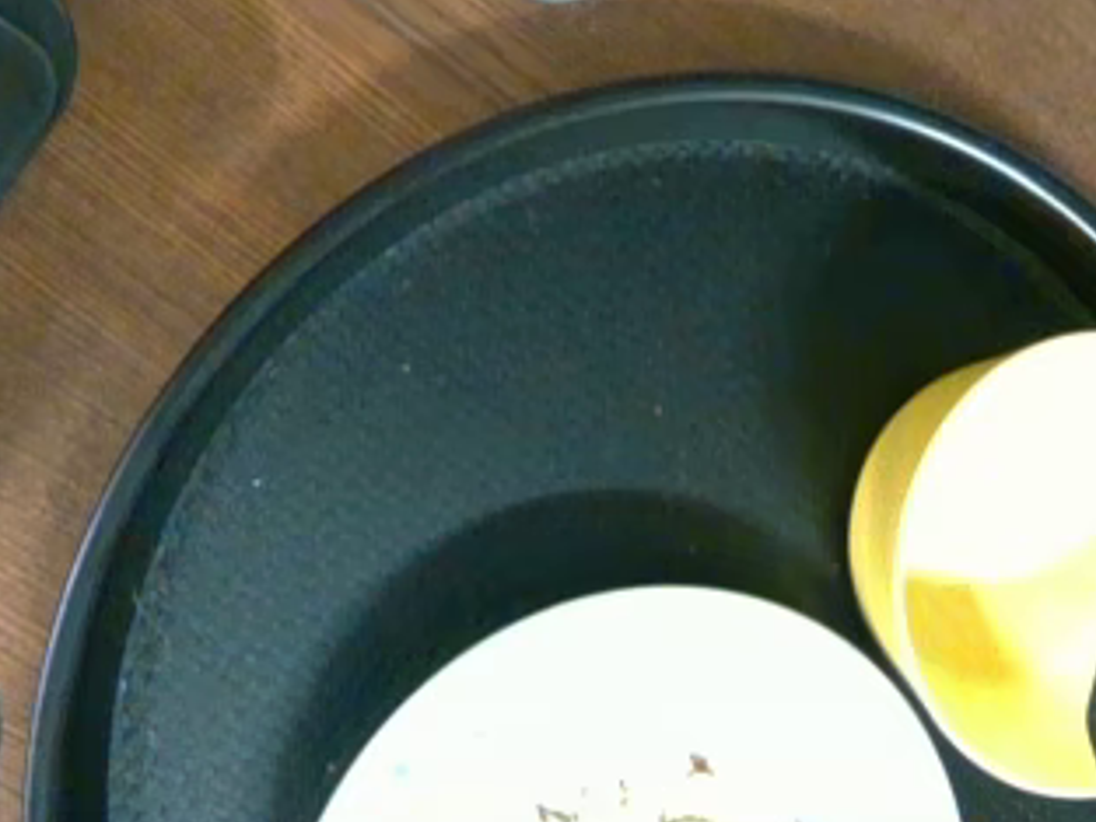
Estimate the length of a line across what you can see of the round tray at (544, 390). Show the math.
Physical span ≈ 30.3 cm
Opposite edges: (49, 653), (1094, 212)
Span in the image = sqrt((1094 - 49)^2 + (653 - 212)^2) = 1134 px
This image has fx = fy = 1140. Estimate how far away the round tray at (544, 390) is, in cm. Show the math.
Depth = focal length * physical span / span in the image = 1140 * 30.3 / 1134 = 30.5 cm
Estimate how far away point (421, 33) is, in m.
0.30
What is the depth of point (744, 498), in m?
0.32
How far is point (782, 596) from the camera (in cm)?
32.4
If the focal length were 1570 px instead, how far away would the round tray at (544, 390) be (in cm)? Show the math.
Depth = focal length * physical span / span in the image = 1570 * 30.3 / 1134 = 41.9 cm
